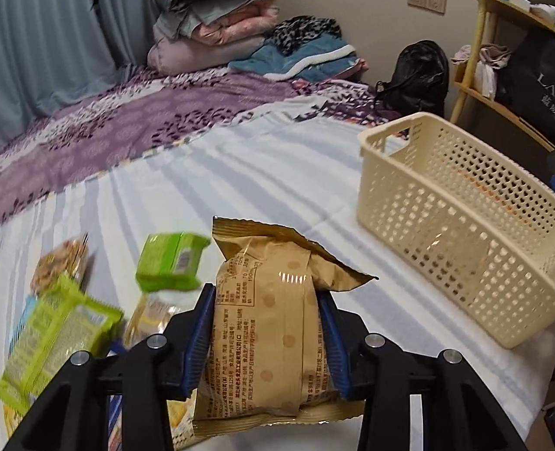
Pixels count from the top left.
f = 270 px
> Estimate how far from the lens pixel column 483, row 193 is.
It's about 0.298 m away.
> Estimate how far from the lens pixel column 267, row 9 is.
It's about 1.019 m away.
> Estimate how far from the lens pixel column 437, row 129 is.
It's about 0.323 m away.
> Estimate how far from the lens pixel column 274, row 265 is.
It's about 0.105 m away.
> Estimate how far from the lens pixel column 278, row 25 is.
It's about 1.063 m away.
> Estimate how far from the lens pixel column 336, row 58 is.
It's about 1.026 m away.
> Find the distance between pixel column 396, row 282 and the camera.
0.251 m or so.
